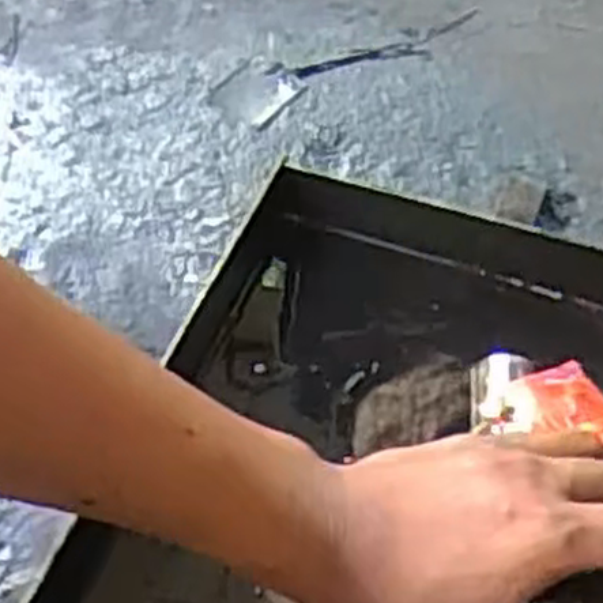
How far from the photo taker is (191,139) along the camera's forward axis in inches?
30.00

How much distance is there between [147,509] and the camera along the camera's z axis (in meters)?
0.350

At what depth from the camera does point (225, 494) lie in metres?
0.357

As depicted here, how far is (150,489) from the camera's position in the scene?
346mm

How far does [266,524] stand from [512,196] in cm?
40.3

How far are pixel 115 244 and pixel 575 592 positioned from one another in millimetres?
377

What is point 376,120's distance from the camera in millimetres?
776

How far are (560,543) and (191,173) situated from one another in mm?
429

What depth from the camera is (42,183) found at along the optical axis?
72.4 centimetres

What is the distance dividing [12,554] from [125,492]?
0.793 ft

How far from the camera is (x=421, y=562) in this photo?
0.378m

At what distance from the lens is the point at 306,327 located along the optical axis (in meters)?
0.742

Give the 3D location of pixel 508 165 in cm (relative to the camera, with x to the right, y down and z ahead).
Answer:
(14.5, -9.5, 74.9)

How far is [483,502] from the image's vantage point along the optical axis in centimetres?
38.8

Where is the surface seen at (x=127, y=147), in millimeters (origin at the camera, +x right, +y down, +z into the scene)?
(-121, -107, 753)

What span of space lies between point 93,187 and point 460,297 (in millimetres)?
254

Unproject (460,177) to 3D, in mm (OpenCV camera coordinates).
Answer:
(110, -86, 740)
